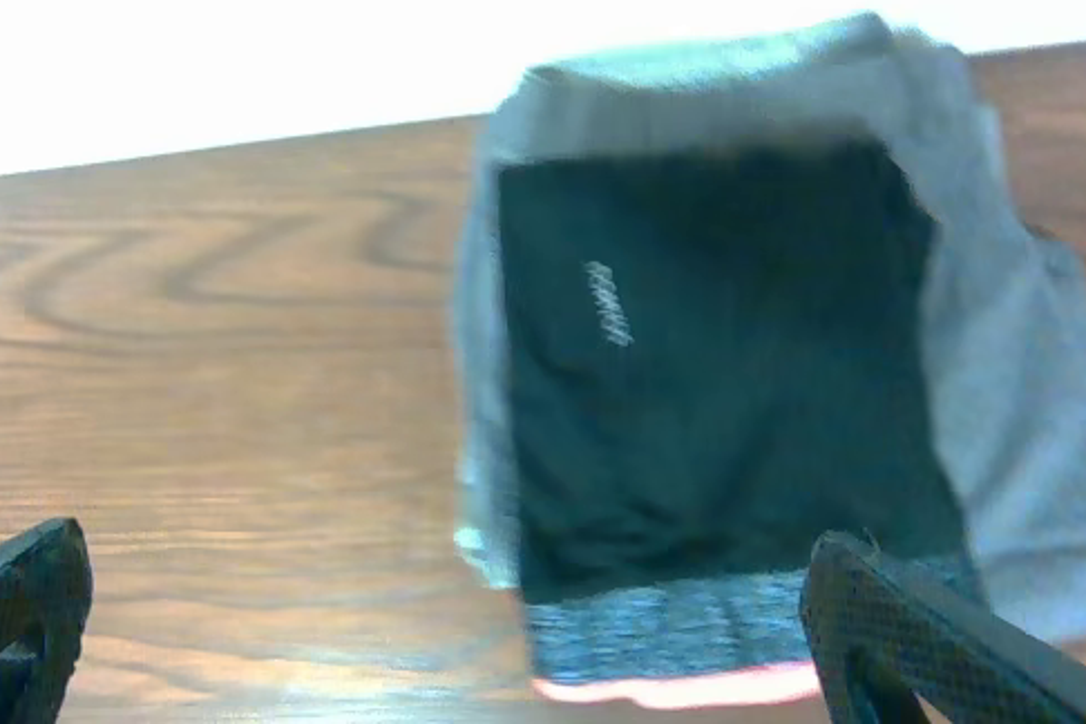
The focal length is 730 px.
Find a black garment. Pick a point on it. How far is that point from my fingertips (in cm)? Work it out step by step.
Where the fingertips would meet: at (445, 585), depth ≈ 9.5 cm
Black garment: at (713, 273), depth ≈ 34.2 cm
Ahead = object depth - fingertip depth = 34.2 - 9.5 = 24.7 cm
Right of the fingertips ≈ 12.6 cm
Down from the fingertips ≈ -5.6 cm
Straight-line distance = √(ahead² + right² + down²) = √(24.7² + 12.6² + (-5.6)²) = 28.3 cm
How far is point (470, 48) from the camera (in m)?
0.421
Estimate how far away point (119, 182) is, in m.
0.515
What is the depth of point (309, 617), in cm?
40.0
